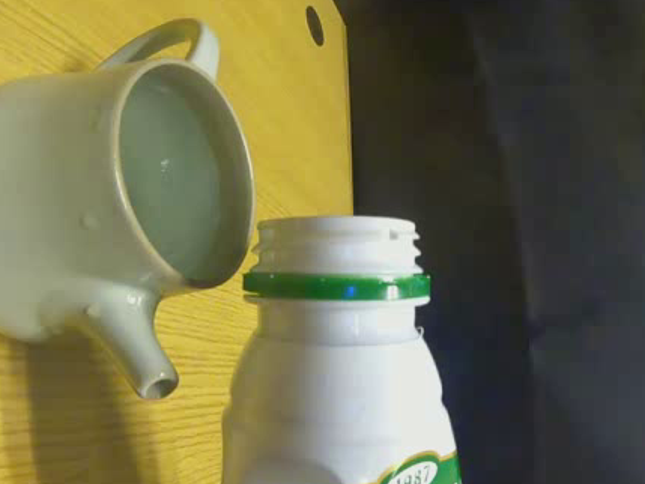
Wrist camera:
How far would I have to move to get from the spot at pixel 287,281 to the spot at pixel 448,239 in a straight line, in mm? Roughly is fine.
Approx. 366 mm
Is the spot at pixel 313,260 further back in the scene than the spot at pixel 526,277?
No
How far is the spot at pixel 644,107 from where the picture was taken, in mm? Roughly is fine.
Approx. 377 mm
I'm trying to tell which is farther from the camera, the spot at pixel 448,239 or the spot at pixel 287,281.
The spot at pixel 448,239
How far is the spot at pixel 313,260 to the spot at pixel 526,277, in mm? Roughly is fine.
Approx. 348 mm
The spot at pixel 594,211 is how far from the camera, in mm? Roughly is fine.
Approx. 369 mm
